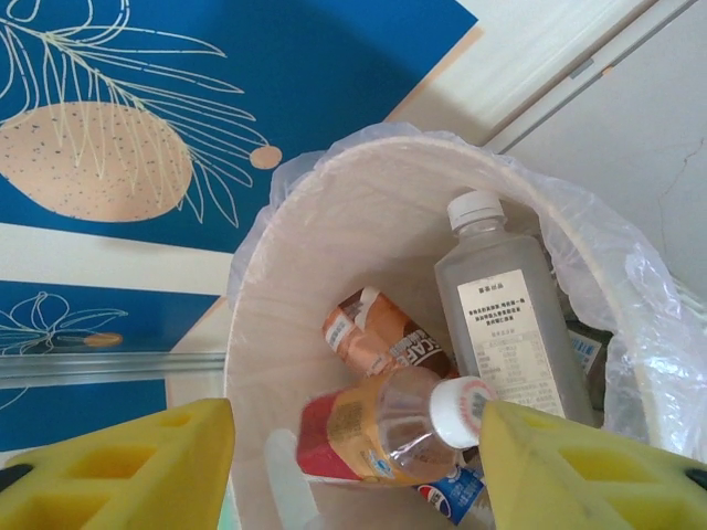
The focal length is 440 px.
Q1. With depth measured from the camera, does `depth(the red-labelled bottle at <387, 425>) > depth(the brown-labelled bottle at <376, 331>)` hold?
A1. No.

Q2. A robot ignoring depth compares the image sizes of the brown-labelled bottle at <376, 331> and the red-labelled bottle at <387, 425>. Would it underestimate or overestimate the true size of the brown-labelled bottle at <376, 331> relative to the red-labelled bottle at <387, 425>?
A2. Underestimate.

